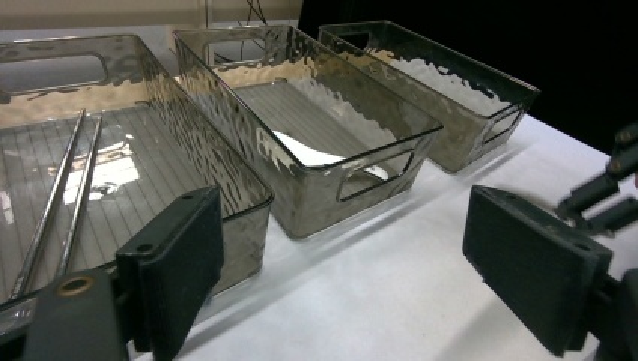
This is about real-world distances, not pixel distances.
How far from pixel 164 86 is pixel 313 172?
7.04 inches

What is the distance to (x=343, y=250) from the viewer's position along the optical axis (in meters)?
0.27

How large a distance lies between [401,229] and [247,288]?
143mm

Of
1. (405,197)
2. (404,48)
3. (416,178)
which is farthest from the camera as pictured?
(404,48)

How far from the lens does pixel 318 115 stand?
0.41m

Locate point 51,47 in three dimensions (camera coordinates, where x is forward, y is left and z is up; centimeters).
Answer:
(28.8, 23.7, 11.8)

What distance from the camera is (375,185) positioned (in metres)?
0.28

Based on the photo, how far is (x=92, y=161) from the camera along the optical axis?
0.29 meters

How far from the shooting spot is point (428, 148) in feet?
0.97

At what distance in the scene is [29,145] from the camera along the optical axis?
289mm

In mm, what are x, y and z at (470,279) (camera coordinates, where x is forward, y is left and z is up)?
(264, -123, -80)

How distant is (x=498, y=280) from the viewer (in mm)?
82

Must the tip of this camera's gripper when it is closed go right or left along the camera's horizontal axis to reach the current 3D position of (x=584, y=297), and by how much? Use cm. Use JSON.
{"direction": "right", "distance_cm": 4.1}

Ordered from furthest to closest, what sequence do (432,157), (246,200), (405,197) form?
(432,157) > (405,197) > (246,200)

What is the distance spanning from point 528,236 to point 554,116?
0.80 m

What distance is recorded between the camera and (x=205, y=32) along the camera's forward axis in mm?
366

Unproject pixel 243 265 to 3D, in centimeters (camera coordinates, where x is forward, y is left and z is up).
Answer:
(21.3, 5.0, -5.5)

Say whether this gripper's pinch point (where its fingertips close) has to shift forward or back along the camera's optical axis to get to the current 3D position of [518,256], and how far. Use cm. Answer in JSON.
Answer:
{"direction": "back", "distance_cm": 3.9}

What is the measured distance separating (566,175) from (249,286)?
41.6 cm

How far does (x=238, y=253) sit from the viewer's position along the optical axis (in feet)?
0.65

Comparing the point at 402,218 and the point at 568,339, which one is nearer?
the point at 568,339

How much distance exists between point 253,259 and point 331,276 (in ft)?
0.21

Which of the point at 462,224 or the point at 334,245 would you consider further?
the point at 462,224

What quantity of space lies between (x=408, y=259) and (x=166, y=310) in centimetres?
23.3

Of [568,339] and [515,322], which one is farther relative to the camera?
[515,322]

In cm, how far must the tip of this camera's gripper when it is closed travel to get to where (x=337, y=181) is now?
12.2

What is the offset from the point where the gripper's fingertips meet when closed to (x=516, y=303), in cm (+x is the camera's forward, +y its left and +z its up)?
(-3.7, -3.7, -2.1)
